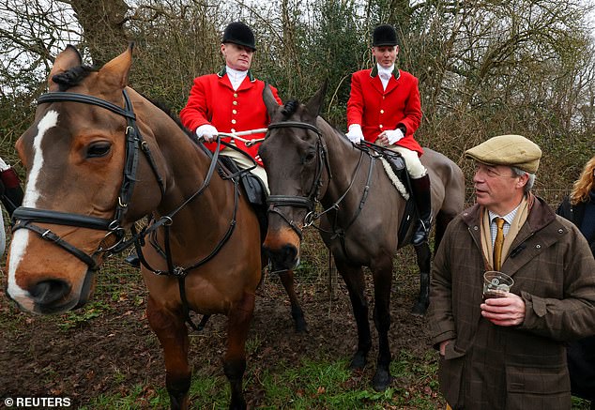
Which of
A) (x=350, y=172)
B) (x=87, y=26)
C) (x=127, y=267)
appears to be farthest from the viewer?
(x=87, y=26)

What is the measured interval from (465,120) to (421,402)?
5.41 m

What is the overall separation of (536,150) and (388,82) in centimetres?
240

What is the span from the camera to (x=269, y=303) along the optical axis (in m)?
4.99

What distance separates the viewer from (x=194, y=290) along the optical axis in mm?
2324

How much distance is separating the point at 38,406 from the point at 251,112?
3040 millimetres

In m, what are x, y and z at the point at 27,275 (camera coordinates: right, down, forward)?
(-0.91, 0.24, 1.30)

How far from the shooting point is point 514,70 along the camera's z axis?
8898 mm

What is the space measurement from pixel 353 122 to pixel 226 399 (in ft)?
9.12

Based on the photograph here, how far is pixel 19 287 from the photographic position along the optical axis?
50.5 inches

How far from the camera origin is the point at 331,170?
297 centimetres

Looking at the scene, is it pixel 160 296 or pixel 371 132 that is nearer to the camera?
pixel 160 296

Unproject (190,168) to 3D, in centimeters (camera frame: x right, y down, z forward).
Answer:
(-58, -20, 210)

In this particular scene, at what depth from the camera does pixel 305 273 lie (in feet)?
19.2

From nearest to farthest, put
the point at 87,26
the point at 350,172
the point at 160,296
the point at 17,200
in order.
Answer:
1. the point at 160,296
2. the point at 350,172
3. the point at 17,200
4. the point at 87,26

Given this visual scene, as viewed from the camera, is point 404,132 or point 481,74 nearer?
point 404,132

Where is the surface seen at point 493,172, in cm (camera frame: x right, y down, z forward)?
(90, -15, 176)

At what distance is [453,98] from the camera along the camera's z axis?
25.1 ft

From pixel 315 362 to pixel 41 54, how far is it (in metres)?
7.06

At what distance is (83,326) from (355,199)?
362 cm

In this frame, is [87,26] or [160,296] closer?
[160,296]

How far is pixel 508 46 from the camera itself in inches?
340

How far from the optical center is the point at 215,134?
2738mm
